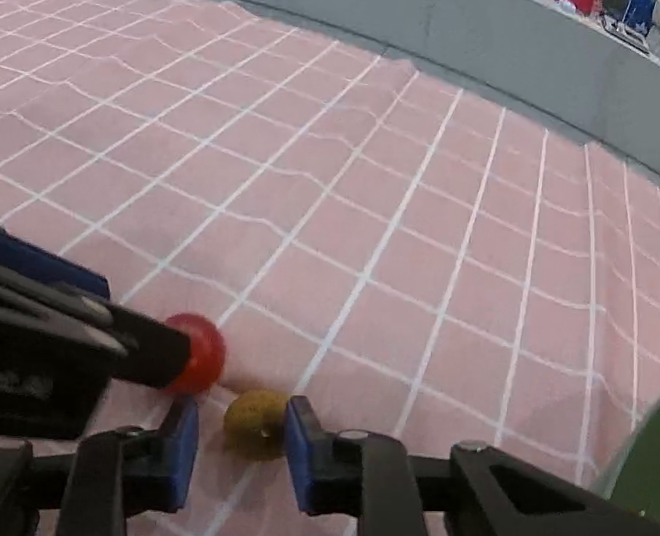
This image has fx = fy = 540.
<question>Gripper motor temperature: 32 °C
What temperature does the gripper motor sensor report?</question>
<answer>The gripper motor temperature is 32 °C.</answer>
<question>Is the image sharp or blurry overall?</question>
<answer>Blurry</answer>
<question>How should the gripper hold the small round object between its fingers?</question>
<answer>Gently, without squeezing hard</answer>
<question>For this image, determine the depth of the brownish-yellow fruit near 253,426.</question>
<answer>About 14 centimeters from the camera.</answer>
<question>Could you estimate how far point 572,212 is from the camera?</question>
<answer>It's 34 centimeters away.</answer>
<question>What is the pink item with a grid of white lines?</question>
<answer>A checked cloth</answer>
